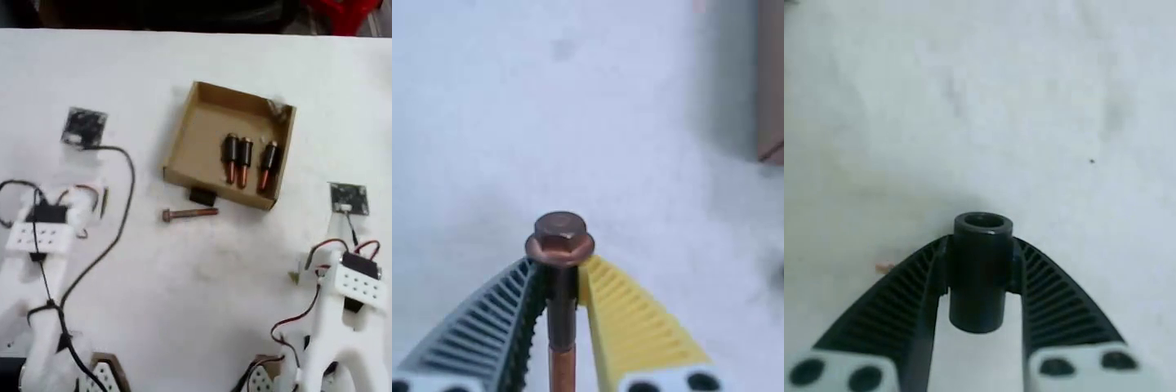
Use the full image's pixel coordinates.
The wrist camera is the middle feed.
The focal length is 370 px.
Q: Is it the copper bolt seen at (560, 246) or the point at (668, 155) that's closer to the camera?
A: the copper bolt seen at (560, 246)
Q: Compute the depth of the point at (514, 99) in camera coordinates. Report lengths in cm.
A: 21.3 cm
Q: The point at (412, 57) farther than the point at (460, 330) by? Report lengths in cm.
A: 14.0 cm
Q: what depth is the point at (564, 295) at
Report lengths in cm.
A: 11.9 cm
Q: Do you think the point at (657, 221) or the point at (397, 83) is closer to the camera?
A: the point at (657, 221)
